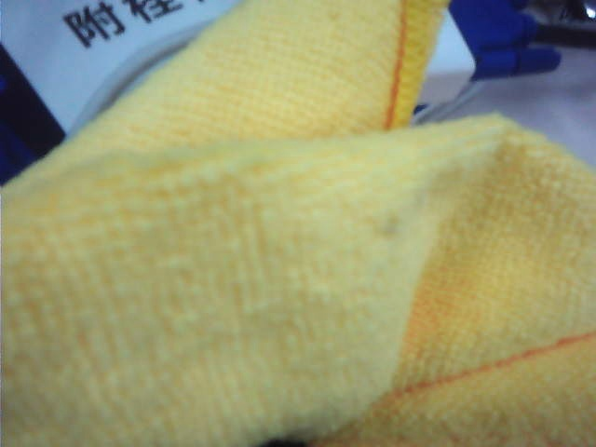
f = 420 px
Where along the depth axis is the rag seen at (279, 261), counting from the camera? No need to be exact.
about 3 inches
Where along the depth axis is the surface at (160, 276), counting from the camera? No need to be exact.
about 3 inches
Where along the depth axis is the surface at (464, 22), counting from the camera? No need to be exact.
about 5 inches
Where along the depth axis is the surface at (205, 291), counting from the camera? No need to be exact.
about 3 inches
